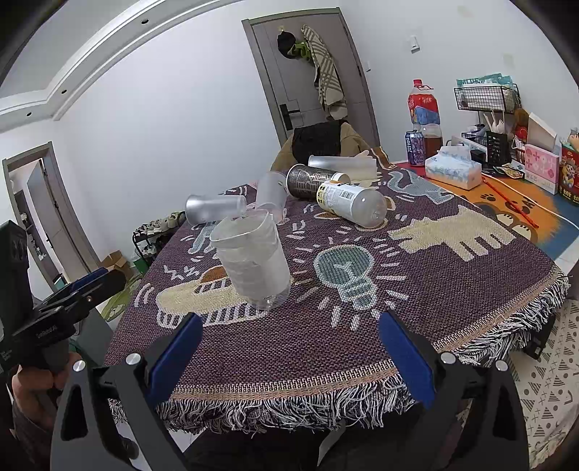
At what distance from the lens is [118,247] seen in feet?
6.961

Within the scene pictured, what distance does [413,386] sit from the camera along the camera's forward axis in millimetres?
66

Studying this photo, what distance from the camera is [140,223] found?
2.001m

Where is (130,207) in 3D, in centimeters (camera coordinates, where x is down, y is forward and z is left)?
(-43.8, 189.5, 168.6)

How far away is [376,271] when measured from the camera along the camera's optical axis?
0.860ft

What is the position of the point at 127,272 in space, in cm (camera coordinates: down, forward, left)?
(30.2, 222.1, 201.5)

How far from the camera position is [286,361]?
18.9 cm

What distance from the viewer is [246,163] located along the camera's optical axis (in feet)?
6.017

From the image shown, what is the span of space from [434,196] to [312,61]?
5.716 feet

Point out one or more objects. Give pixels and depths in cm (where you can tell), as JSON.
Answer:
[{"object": "can", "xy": [414, 147], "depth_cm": 56.2}, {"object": "soda bottle", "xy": [423, 120], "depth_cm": 53.2}, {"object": "wire basket", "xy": [484, 96]}, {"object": "tissue box", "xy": [452, 170], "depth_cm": 40.0}]

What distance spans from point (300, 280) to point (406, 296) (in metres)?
0.136

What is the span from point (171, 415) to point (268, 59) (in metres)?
2.128

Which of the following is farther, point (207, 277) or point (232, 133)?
point (232, 133)

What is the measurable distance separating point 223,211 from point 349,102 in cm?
172.2

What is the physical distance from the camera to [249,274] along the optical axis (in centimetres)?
22.3

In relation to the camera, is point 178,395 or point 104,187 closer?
point 178,395

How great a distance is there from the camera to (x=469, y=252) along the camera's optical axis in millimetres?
227

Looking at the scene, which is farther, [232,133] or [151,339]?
[232,133]
